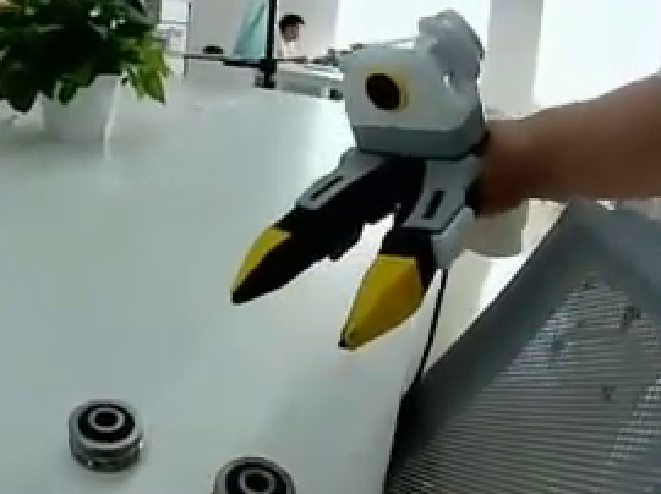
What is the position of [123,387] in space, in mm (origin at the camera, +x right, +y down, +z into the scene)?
(-130, 91, 304)

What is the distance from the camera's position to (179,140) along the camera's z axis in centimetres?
94.1

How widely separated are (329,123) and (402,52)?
44.49 inches

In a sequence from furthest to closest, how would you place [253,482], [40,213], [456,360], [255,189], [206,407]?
[255,189] → [40,213] → [456,360] → [206,407] → [253,482]

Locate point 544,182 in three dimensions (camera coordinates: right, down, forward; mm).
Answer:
(155, -45, 344)

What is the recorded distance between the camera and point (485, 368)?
0.336 meters

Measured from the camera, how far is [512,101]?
5.062 metres

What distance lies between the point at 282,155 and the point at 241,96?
2.518ft

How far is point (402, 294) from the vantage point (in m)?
0.234

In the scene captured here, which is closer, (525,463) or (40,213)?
(525,463)

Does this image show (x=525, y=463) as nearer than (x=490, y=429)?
Yes

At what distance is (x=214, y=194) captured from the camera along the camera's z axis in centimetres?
68.3

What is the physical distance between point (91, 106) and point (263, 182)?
347mm

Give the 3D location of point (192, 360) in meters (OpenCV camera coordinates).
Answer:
(-0.096, 0.081, 0.349)

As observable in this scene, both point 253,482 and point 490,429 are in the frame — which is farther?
point 490,429

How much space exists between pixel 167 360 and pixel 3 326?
0.428 feet

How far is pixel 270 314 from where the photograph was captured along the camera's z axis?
1.417 ft

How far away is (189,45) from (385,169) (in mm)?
5260

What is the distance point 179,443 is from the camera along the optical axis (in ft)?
0.902

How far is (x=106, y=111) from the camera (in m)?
0.849

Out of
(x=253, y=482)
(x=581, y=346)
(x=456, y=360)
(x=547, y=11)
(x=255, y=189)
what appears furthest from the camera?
(x=547, y=11)

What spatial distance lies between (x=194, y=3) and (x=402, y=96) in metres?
5.395

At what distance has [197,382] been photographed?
1.082 feet
